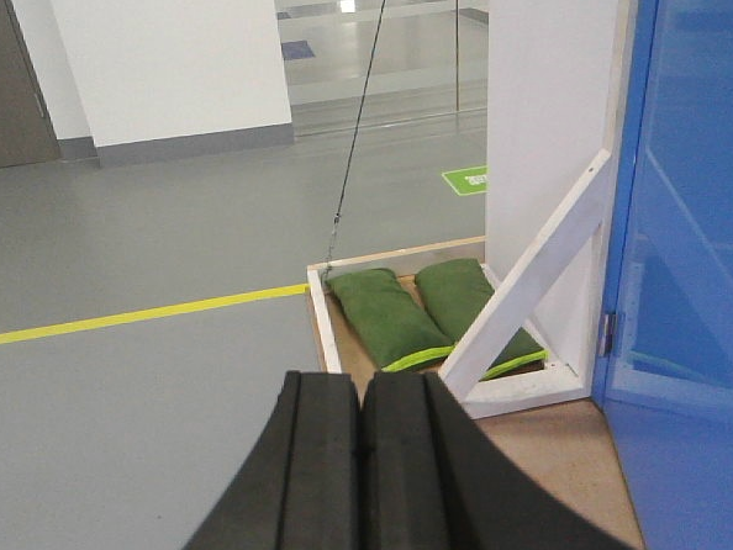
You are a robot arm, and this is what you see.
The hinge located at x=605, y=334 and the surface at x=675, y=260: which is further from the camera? The hinge located at x=605, y=334.
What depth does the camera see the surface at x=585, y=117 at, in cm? 112.7 cm.
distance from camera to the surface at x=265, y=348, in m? 1.634 m.
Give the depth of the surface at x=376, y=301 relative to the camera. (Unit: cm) 159.7 cm.
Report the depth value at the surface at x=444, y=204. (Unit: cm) 234.3 cm.
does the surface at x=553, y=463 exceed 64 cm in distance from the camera Yes.
